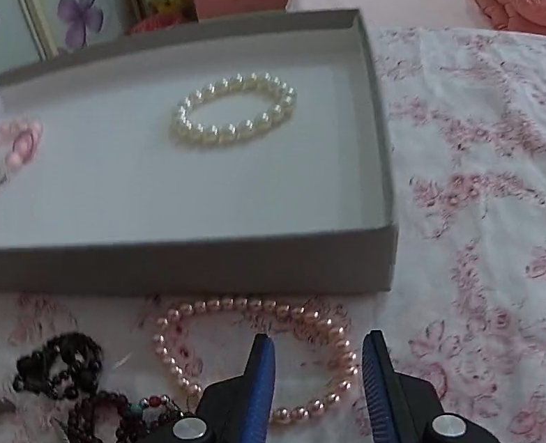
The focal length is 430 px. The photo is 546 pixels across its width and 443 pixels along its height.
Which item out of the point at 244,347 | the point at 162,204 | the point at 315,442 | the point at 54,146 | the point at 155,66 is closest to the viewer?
the point at 315,442

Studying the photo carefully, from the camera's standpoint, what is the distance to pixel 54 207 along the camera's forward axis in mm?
219

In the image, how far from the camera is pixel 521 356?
0.403 feet

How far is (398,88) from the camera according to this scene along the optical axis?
24.9 cm

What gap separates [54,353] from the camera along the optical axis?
0.503ft

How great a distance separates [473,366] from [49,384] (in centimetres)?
15.4

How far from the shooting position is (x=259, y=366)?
0.101 m

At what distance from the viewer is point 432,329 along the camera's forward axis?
0.451 ft

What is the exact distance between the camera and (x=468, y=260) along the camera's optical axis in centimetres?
15.4

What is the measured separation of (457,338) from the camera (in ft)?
0.438

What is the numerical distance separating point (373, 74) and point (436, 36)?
144 millimetres

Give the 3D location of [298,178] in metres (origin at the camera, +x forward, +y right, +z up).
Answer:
(0.200, 0.012, 0.020)

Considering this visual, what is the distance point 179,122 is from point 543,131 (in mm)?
207

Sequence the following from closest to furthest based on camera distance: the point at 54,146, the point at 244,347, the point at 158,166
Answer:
1. the point at 244,347
2. the point at 158,166
3. the point at 54,146

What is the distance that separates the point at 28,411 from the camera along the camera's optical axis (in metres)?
0.137

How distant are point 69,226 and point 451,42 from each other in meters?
0.292

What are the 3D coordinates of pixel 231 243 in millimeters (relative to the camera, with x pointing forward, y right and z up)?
(134, -13, -7)

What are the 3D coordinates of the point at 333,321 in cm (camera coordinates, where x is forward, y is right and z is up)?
(14.7, 2.1, -3.5)

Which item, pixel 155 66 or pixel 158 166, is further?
pixel 155 66

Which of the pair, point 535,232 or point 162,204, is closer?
point 535,232

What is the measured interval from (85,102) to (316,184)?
210 mm

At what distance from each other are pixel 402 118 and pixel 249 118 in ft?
0.280

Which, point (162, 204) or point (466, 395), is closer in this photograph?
point (466, 395)
